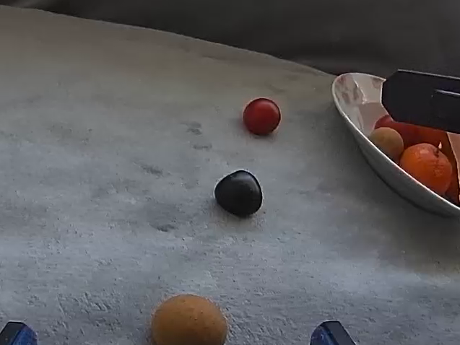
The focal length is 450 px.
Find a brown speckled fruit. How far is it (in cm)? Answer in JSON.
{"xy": [188, 328], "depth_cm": 15.4}
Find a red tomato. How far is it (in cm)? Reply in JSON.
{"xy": [261, 115], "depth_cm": 28.5}
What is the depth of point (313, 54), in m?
0.429
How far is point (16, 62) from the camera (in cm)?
28.5
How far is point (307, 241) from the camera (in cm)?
22.8
